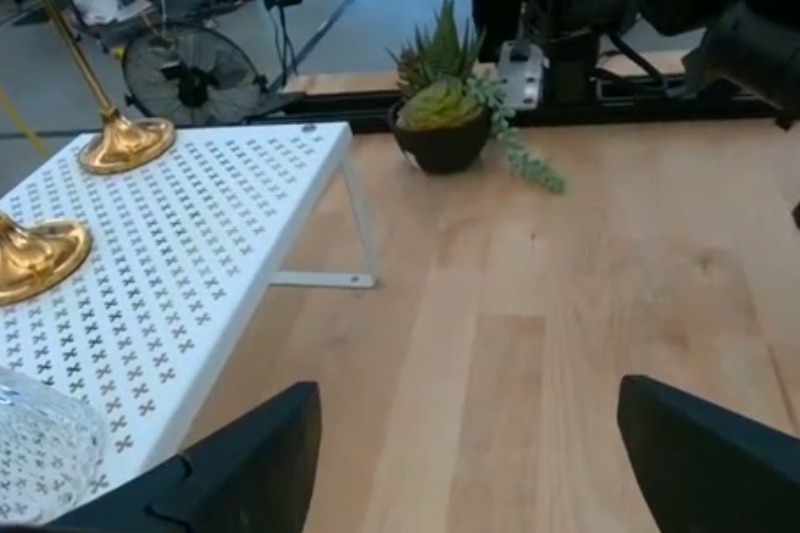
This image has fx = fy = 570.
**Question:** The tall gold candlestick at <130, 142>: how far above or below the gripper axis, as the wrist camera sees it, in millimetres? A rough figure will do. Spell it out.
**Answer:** Up by twenty-five millimetres

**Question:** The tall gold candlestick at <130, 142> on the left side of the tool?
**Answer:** Yes

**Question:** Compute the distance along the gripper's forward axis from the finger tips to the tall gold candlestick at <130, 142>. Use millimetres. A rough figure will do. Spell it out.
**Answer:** Two hundred ninety-two millimetres

